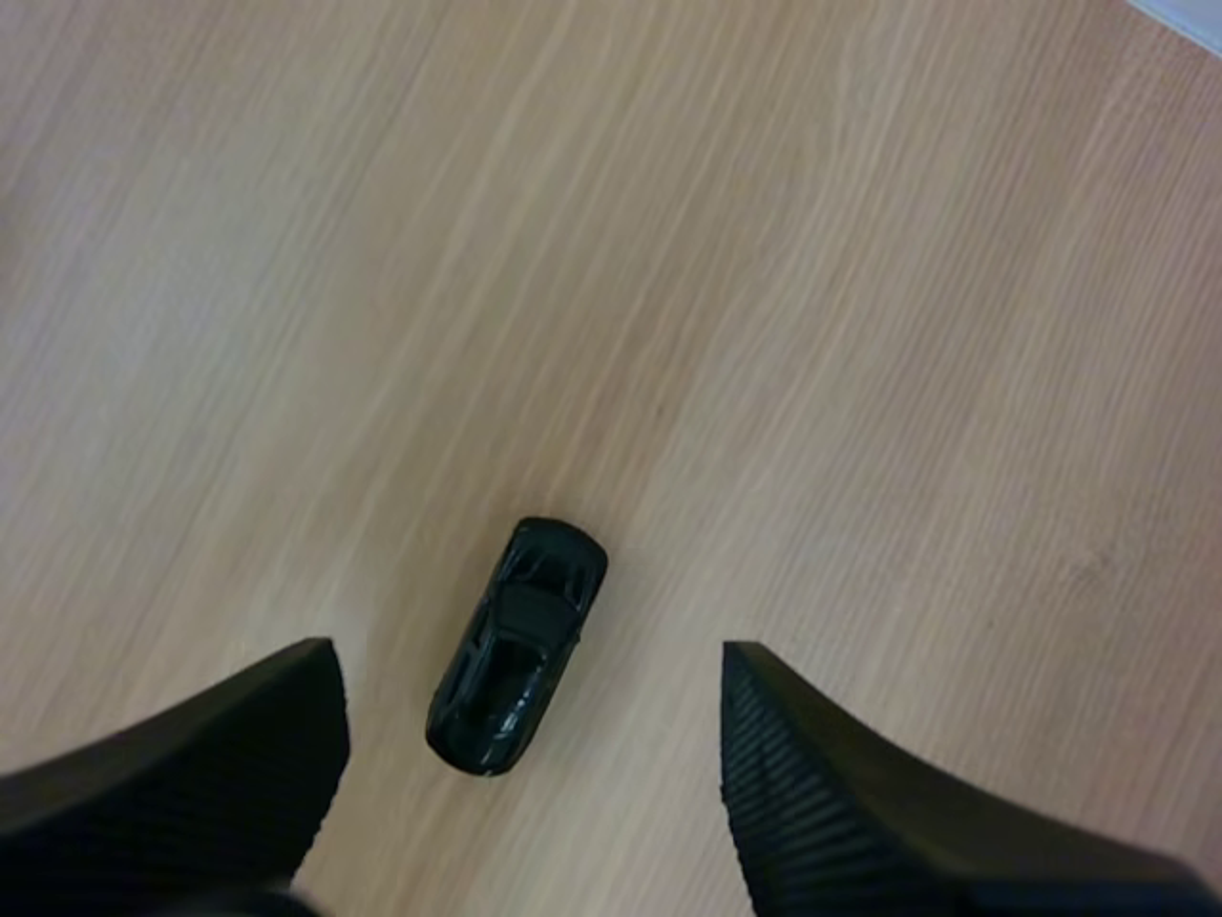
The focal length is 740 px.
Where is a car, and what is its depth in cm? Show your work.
Pixel: (524, 631)
Opposite edges: (458, 766), (574, 527)
Size in the image = sqrt((574 - 458)**2 + (766 - 527)**2) = 266 px
Physical size ~ 6.7 cm
Depth = focal length * physical size / size in the image = 740 * 6.7 / 266 = 18.6 cm
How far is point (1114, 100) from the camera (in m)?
0.227
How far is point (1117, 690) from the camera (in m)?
0.233
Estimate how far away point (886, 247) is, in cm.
22.0
